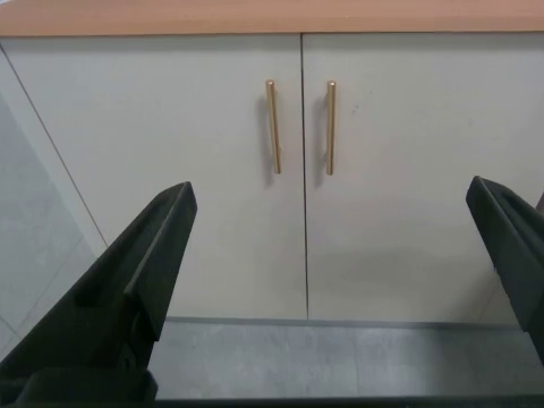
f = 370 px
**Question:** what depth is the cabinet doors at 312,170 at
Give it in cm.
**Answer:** Estimated at 58.7cm.

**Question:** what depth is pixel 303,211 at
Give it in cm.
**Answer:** Estimated at 64.6cm.

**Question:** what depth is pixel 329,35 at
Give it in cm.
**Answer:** Estimated at 44.8cm.

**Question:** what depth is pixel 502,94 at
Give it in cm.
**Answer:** Estimated at 47.0cm.

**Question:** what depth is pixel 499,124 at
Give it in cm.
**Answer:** Estimated at 49.8cm.

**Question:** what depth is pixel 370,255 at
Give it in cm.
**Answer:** Estimated at 70.5cm.

